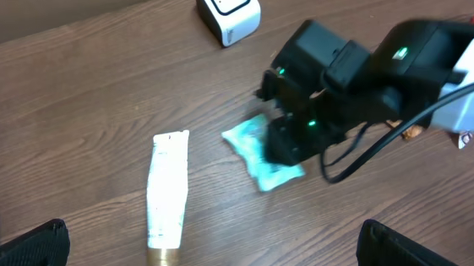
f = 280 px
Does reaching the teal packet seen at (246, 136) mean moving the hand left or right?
right
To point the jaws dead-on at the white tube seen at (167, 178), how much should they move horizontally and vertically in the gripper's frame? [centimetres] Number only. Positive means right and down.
(-6.7, 18.3)
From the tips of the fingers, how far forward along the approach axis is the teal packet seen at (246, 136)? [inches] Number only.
14.9
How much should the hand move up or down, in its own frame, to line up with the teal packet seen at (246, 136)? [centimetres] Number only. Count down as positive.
14.3
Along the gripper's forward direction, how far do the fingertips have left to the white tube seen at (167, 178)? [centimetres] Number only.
30.1
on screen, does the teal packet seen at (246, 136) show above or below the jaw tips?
above
